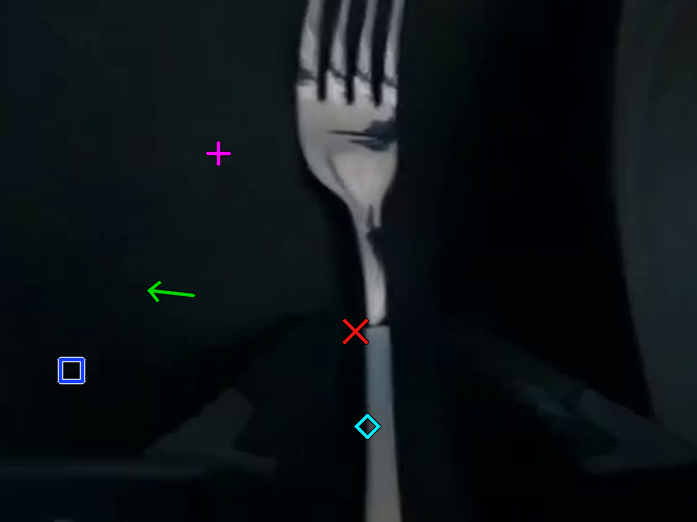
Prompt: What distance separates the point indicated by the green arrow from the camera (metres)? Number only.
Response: 0.103

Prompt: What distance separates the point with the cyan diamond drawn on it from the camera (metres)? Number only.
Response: 0.111

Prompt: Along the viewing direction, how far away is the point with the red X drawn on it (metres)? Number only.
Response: 0.115

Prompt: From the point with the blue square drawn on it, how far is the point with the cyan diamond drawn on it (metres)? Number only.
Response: 0.052

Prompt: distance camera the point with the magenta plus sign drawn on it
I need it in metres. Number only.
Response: 0.109

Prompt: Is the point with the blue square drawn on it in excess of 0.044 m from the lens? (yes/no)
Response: yes

